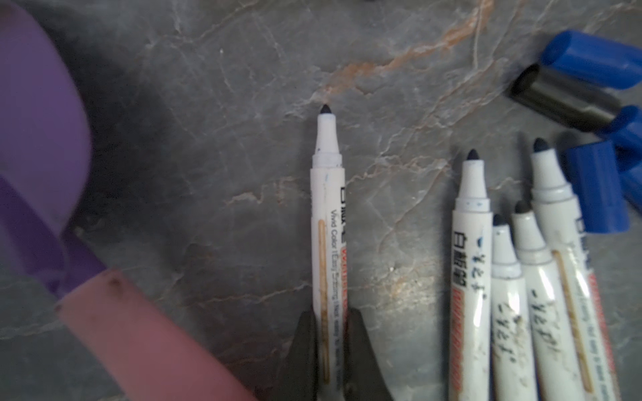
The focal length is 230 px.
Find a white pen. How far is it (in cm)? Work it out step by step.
Location: (326, 173)
Opposite edges: (312, 253), (345, 252)
Size in the image = √((345 − 312)² + (253 − 252)²) = 33 px
Physical size ≈ 1.3 cm
Depth = focal length × physical size / size in the image = 230 × 1.3 / 33 = 9.1 cm
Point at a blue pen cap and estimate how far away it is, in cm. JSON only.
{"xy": [592, 164], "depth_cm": 8.9}
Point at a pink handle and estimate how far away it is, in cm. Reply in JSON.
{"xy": [161, 368], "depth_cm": 7.2}
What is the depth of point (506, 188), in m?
0.10
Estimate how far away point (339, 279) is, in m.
0.09
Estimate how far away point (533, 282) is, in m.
0.09
